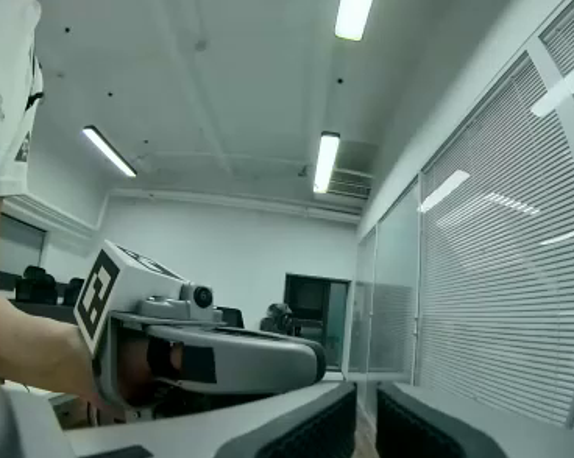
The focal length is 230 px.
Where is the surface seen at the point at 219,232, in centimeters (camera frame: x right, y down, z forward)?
(-130.2, 5.7, 471.6)

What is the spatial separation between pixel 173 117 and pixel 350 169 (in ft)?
9.929

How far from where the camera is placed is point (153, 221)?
4.830m

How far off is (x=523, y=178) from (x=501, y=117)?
1.401 ft

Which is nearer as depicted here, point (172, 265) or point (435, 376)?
point (435, 376)

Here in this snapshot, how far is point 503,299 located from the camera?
692 millimetres

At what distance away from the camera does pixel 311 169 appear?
346.0 centimetres

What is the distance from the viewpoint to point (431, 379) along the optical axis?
110.5 cm

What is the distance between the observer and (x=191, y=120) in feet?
11.770

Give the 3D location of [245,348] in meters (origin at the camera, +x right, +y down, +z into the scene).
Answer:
(-0.023, 0.057, 0.110)

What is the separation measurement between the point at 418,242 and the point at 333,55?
2.396m

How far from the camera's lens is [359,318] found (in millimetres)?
3399

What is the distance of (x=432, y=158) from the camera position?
1620 mm

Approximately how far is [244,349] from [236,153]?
450.8 centimetres

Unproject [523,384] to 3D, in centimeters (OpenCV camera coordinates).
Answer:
(83.9, 56.3, 45.3)

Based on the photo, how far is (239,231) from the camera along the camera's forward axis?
4711 mm

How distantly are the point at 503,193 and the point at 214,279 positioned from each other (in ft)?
14.662

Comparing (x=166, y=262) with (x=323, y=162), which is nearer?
(x=323, y=162)

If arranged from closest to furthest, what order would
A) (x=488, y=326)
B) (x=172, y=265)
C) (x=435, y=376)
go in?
(x=488, y=326) → (x=435, y=376) → (x=172, y=265)

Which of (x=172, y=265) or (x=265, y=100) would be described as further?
(x=172, y=265)

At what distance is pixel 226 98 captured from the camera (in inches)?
130.36

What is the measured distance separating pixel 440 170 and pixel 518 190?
850mm

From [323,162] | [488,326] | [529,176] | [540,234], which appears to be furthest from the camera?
[323,162]
